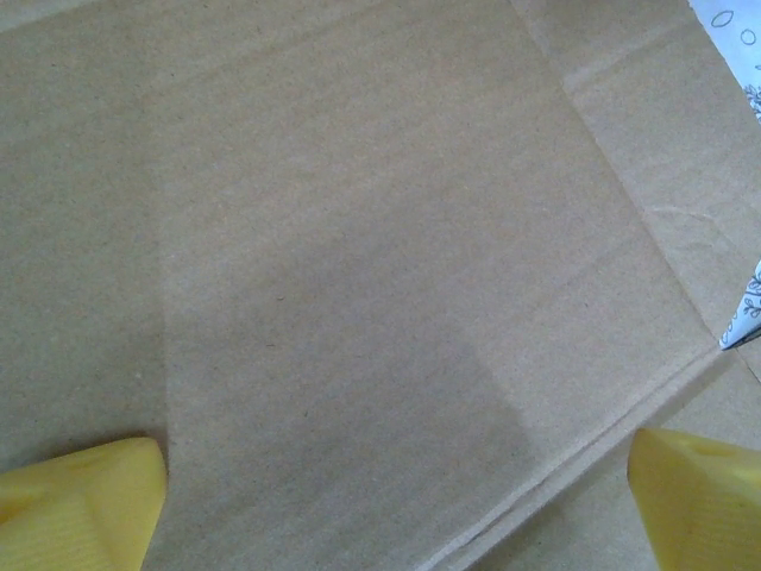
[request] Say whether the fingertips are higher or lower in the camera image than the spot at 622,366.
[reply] Lower.
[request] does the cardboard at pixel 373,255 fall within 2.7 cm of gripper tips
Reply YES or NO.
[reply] NO.
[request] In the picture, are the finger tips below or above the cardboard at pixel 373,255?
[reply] Below.
